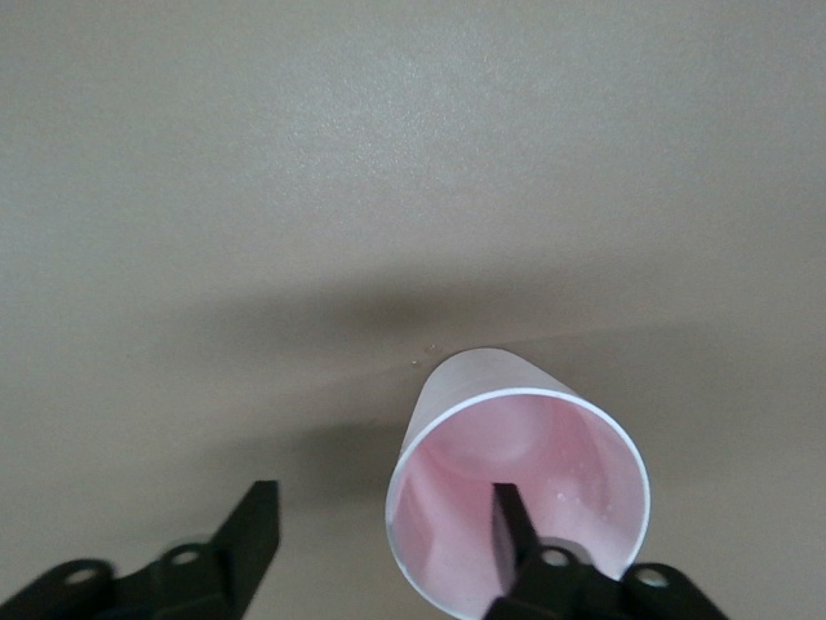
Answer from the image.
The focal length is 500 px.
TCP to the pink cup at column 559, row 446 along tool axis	0.039 m
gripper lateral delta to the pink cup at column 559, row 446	0.068 m to the right
